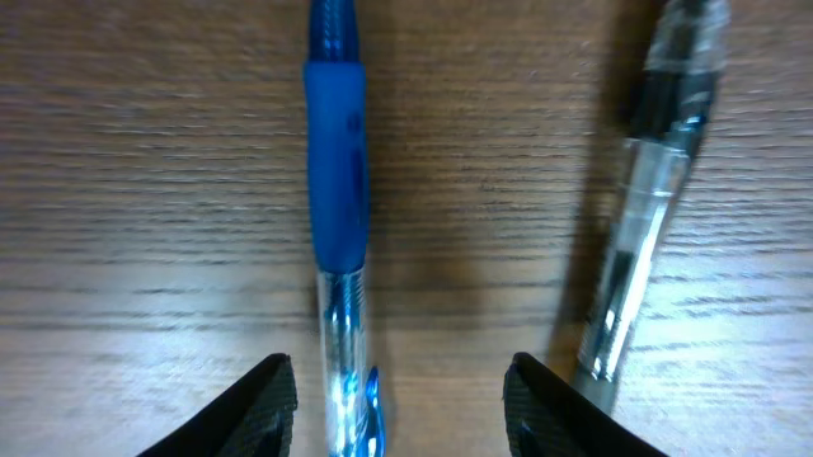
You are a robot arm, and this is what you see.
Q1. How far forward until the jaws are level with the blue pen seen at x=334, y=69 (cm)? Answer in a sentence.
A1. Along where the gripper points, the separation between its tips and the blue pen is 0.6 cm.

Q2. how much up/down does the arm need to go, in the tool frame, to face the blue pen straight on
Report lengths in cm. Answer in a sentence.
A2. The TCP, moving up or down in the tool frame to center on the blue pen, needs to go 6.6 cm up.

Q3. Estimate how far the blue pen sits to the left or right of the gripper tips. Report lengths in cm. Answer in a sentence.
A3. The arm's lateral step to align the jaws with the blue pen is 1.2 cm left.

